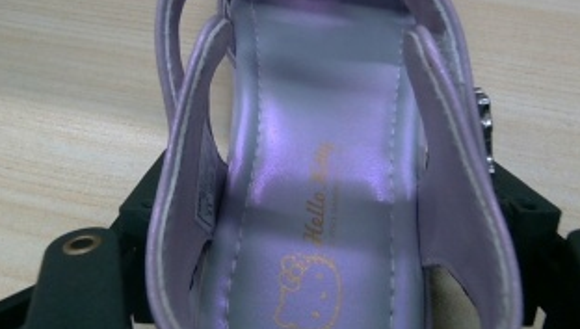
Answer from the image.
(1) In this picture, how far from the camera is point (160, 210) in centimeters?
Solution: 6.6 centimeters
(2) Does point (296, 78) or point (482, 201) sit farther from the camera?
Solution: Point (296, 78)
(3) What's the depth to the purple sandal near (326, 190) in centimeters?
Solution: 9.3 centimeters
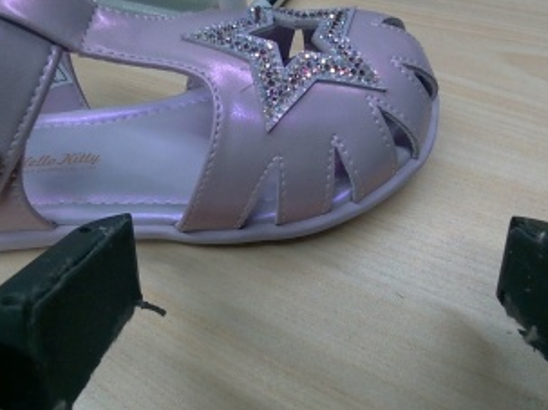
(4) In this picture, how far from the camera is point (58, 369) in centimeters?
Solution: 6.1 centimeters
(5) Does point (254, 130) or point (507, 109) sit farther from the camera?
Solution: Point (507, 109)
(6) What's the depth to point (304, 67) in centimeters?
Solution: 10.0 centimeters
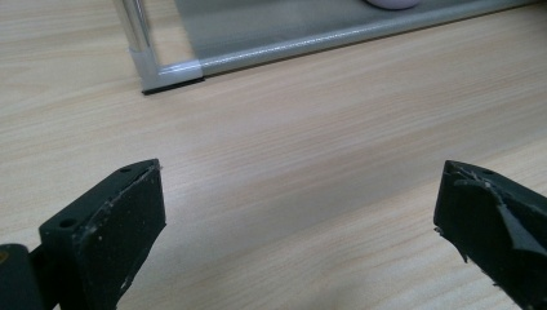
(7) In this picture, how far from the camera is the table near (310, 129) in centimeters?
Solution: 16.1 centimeters
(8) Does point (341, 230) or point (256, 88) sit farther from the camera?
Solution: Point (256, 88)
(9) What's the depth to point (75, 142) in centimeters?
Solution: 14.8 centimeters
